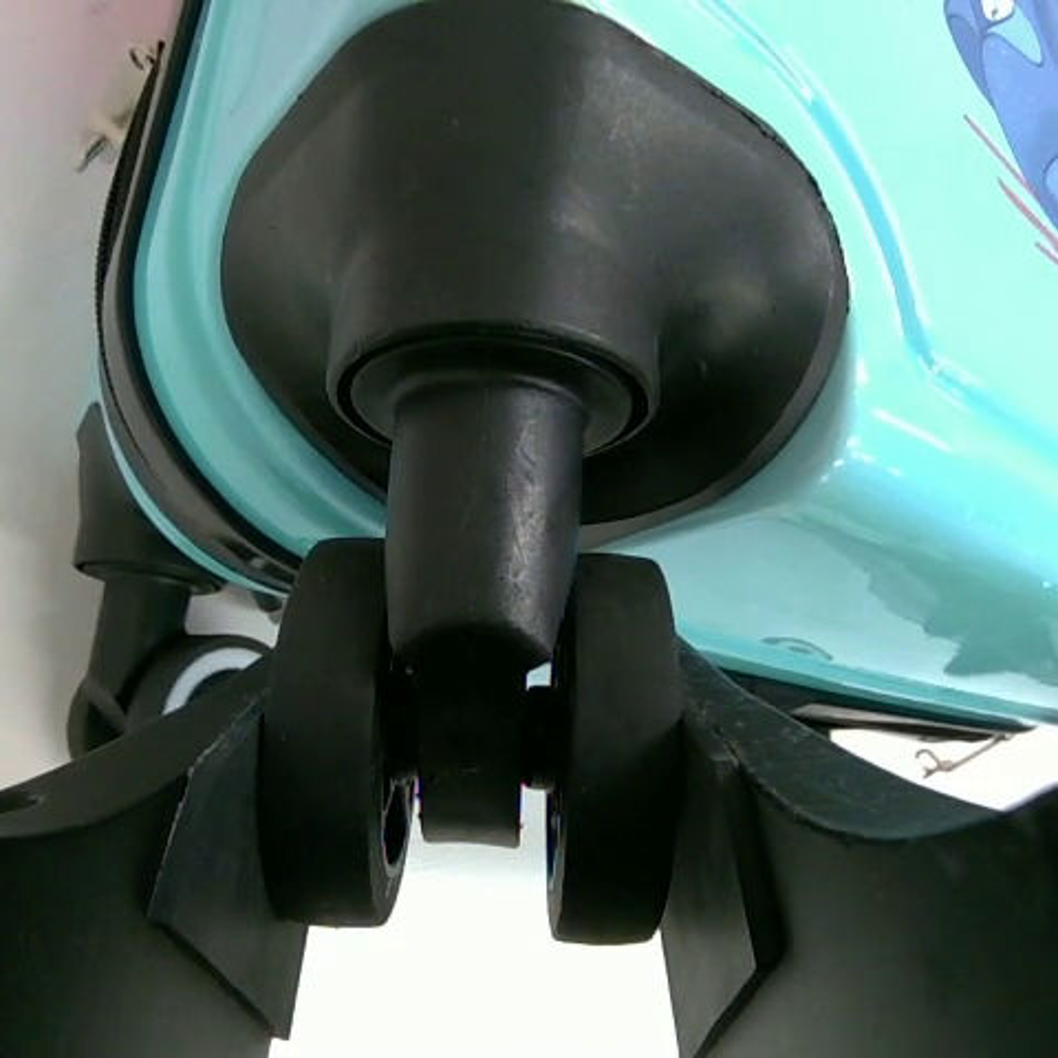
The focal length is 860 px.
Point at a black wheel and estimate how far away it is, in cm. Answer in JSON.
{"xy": [611, 805], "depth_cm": 9.7}
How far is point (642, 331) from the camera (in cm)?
9.6
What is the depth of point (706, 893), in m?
0.089
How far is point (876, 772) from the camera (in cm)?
8.0
